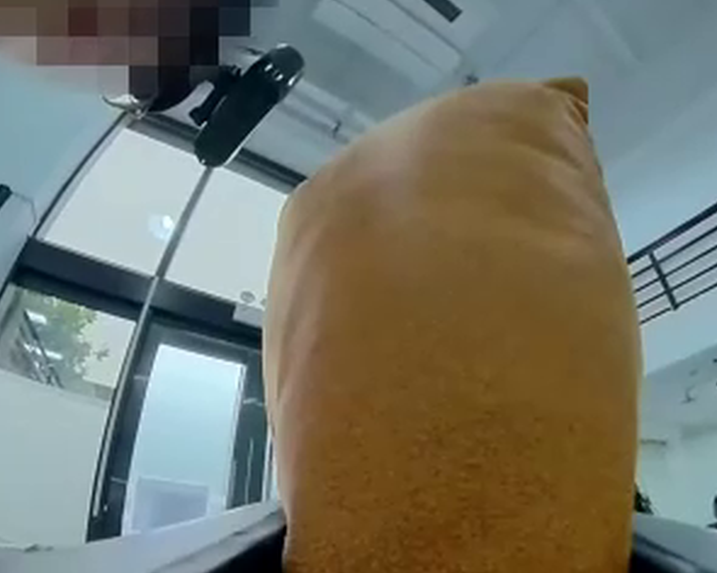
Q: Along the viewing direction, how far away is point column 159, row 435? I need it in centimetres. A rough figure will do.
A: About 206 cm.
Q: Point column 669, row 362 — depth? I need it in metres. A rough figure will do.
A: About 2.48 m.
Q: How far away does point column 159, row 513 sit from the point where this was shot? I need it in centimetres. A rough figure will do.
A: About 183 cm.
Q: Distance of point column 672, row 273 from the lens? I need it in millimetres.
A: About 2847 mm.
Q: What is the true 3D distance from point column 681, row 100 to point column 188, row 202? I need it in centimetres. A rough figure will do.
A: About 526 cm.
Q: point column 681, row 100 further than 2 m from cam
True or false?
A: True.
